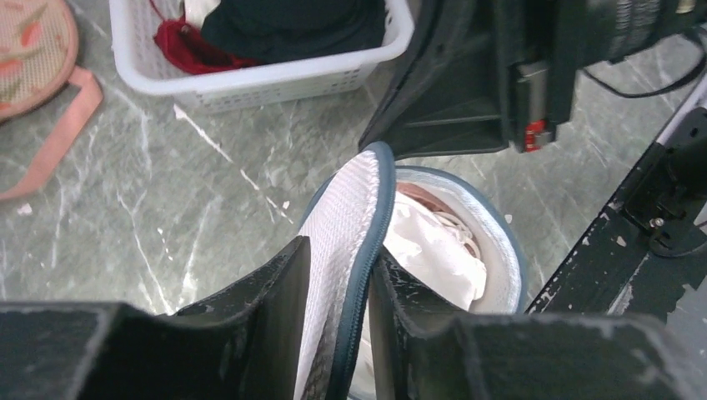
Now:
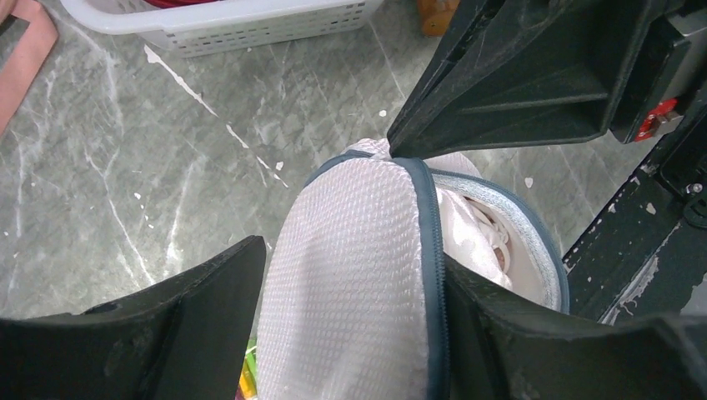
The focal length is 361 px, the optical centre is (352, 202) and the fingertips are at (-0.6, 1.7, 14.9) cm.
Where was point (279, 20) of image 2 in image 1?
[289, 83]
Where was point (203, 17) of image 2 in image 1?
[228, 81]
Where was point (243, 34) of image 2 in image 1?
[258, 94]
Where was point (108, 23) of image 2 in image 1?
[150, 87]
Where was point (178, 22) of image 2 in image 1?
[208, 85]
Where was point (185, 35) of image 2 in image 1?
[210, 95]
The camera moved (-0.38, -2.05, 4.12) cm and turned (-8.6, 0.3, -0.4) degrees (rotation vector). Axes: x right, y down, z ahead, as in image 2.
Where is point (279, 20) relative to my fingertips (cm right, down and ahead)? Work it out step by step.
Match in image 1: (289, 83)
Lens distortion: small
Without the rotation = (289, 83) rotated by (8.6, -0.3, 0.4) degrees = (284, 19)
Disparity in x = 284 - 279 = 5 px, too small to triangulate
Depth ~ 29.5 cm
Right of the camera = (x - centre x) * depth / focal length = (279 - 352) * 29.5 / 361 = -6.0 cm
Down from the camera = (y - centre y) * depth / focal length = (20 - 202) * 29.5 / 361 = -14.9 cm
From the fingertips = (right, down, depth) - fingertips = (-6.0, -14.9, 29.5) - (-0.6, 1.7, 14.9) = (-5.4, -16.6, 14.6) cm
Is that point where the fingertips would close? no
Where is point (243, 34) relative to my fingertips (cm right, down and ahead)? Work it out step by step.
Match in image 1: (258, 94)
Lens distortion: small
Without the rotation = (258, 94) rotated by (8.6, -0.3, 0.4) degrees = (251, 31)
Disparity in x = 251 - 243 = 8 px, too small to triangulate
Depth ~ 30.7 cm
Right of the camera = (x - centre x) * depth / focal length = (243 - 352) * 30.7 / 361 = -9.3 cm
Down from the camera = (y - centre y) * depth / focal length = (34 - 202) * 30.7 / 361 = -14.3 cm
From the fingertips = (right, down, depth) - fingertips = (-9.3, -14.3, 30.7) - (-0.6, 1.7, 14.9) = (-8.7, -16.0, 15.8) cm
Is that point where the fingertips would close? no
